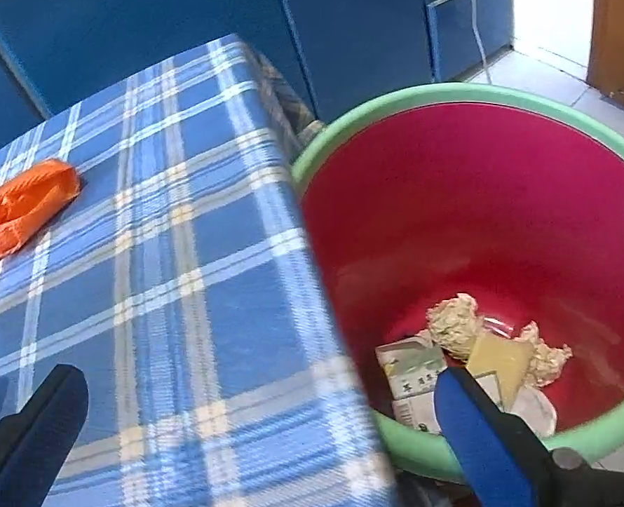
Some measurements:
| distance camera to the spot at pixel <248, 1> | 0.66 meters |
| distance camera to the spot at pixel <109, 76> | 0.60 meters |
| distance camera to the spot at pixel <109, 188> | 0.26 meters |
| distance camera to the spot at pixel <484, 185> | 0.31 meters |
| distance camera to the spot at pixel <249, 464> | 0.14 meters |
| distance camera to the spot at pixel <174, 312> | 0.18 meters |
